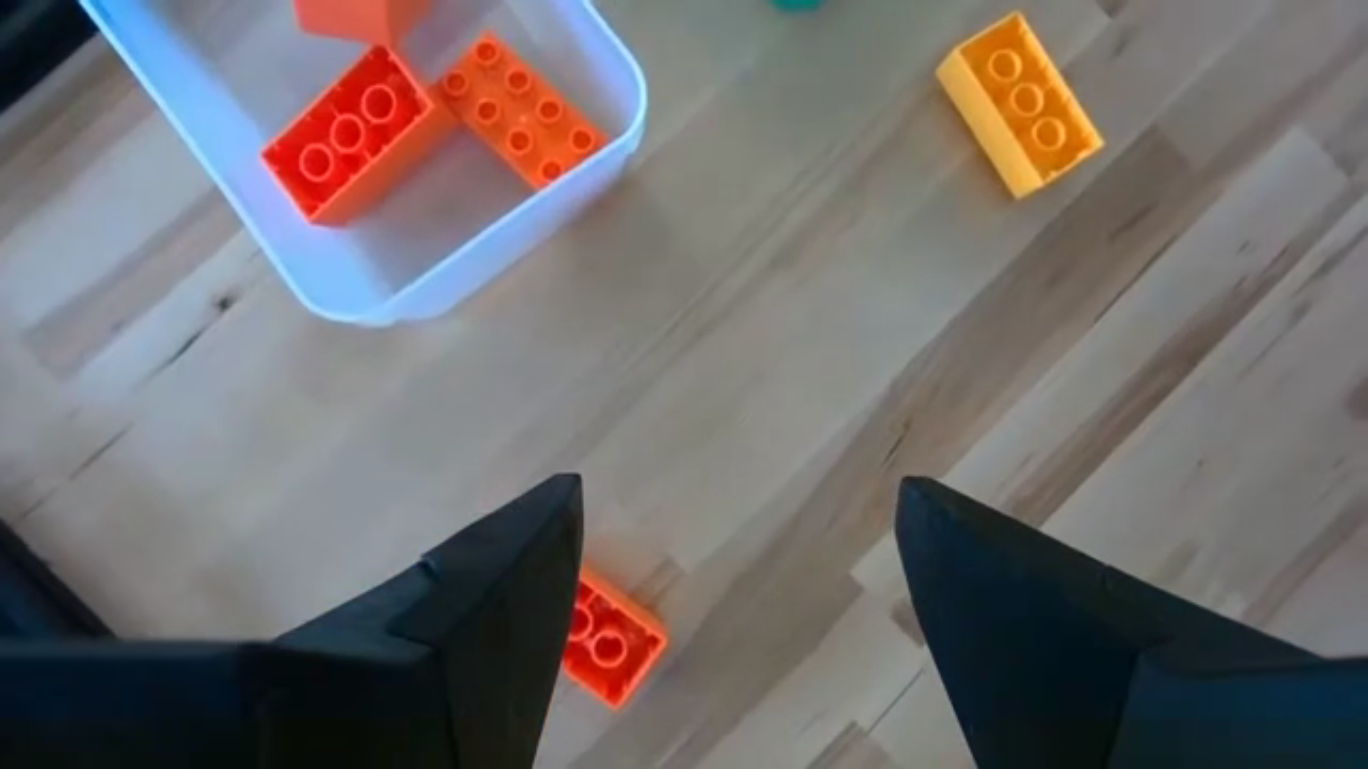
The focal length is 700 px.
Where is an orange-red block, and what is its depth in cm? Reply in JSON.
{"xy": [614, 639], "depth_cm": 25.4}
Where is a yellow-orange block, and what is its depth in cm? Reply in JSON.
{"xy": [1024, 99], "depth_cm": 27.6}
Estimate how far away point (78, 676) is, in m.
0.034
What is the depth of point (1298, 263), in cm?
29.8
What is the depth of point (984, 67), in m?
0.272
